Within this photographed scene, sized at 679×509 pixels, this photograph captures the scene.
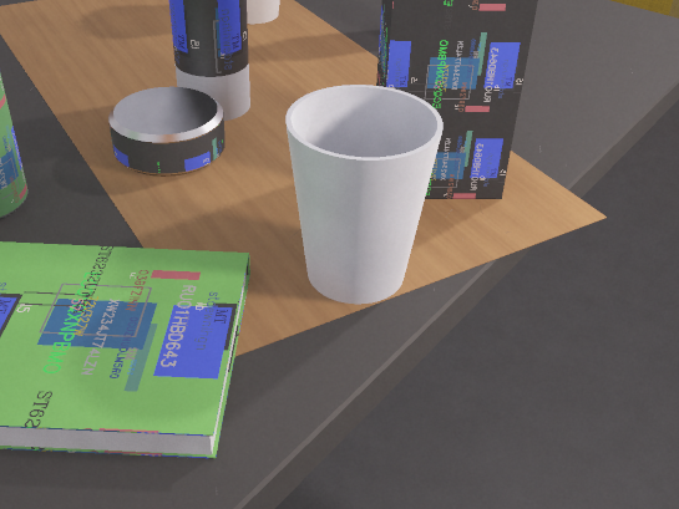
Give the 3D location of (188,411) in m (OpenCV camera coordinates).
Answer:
(-0.075, 0.078, 0.410)

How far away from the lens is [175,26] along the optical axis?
64.6 cm

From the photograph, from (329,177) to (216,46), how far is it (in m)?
0.25

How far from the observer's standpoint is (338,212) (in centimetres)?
45.7

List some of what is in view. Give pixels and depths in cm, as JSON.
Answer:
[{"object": "cup", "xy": [360, 193], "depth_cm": 44.4}, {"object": "book", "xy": [45, 347], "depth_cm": 44.2}, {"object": "can", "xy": [167, 131], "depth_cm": 59.7}]

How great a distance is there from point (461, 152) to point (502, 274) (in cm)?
9.0

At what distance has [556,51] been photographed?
82.1 centimetres

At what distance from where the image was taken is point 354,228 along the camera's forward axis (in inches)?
18.20

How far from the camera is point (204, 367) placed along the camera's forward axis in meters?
0.43

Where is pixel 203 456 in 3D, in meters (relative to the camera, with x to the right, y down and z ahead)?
(-0.067, 0.100, 0.409)

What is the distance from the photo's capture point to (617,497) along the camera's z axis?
1.27 m

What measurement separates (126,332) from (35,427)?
0.07 metres

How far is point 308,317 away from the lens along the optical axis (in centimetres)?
49.4

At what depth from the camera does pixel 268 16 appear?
0.85 metres

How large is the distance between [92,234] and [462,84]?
26.6cm
